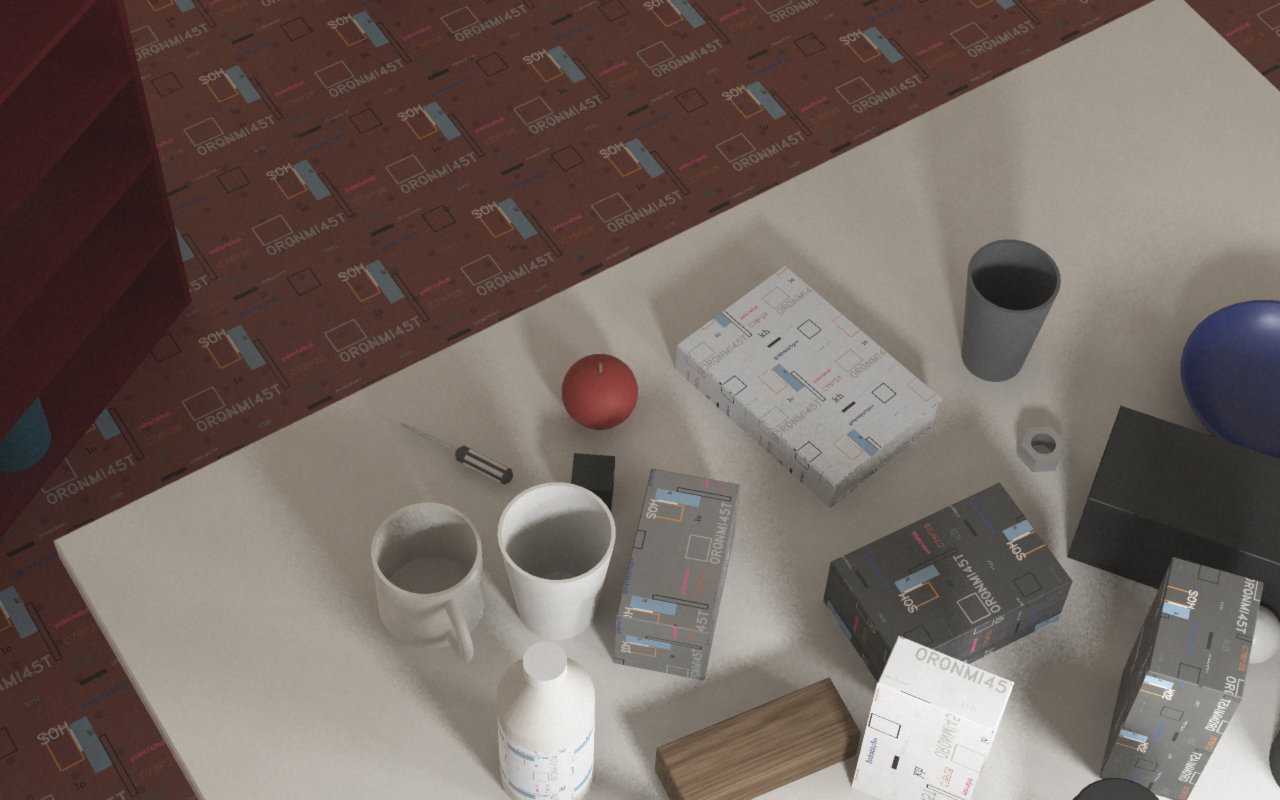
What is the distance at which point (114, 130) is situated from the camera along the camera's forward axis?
8.309 feet

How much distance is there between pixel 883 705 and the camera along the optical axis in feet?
5.088

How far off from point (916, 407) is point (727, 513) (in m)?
0.208

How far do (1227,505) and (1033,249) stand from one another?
263 mm

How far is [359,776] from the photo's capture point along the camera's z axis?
1663mm

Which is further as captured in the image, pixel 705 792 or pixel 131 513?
pixel 131 513

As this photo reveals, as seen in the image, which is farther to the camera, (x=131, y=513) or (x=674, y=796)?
(x=131, y=513)

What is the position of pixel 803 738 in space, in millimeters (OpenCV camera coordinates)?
(119, 247, 1646)

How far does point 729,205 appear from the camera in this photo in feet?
9.457

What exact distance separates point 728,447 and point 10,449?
1086 mm

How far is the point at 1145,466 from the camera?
1.729 meters

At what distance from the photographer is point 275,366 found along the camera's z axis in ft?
8.929

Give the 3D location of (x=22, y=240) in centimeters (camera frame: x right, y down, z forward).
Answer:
(-67.3, -17.4, 245.8)

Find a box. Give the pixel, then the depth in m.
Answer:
[1182,678], 1.534 m

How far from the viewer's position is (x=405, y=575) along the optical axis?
69.12 inches

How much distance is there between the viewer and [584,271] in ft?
9.239

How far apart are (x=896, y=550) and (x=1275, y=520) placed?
0.941ft
